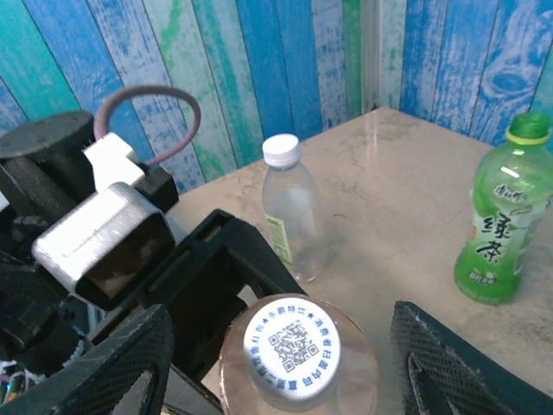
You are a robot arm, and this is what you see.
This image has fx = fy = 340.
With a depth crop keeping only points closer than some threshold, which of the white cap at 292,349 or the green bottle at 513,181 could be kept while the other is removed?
The white cap
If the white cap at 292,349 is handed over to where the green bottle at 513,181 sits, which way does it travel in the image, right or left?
Right
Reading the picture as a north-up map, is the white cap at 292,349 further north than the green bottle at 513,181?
No
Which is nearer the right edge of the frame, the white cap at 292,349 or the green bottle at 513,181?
The green bottle
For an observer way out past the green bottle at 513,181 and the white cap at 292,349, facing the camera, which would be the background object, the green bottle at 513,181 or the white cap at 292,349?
The white cap
